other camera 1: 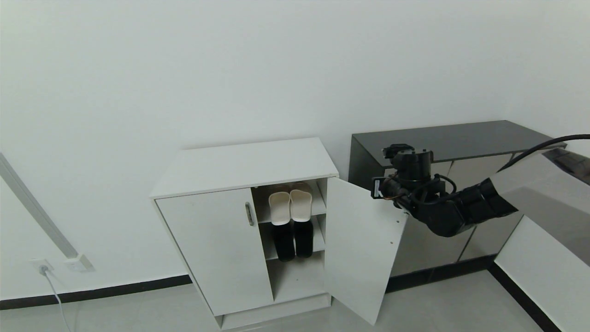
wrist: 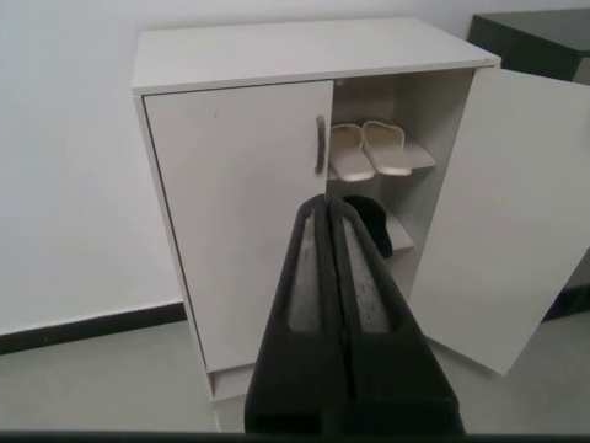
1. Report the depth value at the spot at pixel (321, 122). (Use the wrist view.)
About 56.1 cm
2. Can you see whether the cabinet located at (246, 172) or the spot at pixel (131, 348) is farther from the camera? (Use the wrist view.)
The spot at pixel (131, 348)
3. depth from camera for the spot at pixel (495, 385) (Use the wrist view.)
About 105.3 cm
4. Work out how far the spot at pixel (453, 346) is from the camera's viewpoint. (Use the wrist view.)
About 91.9 cm
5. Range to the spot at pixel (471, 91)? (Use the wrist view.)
About 61.9 cm
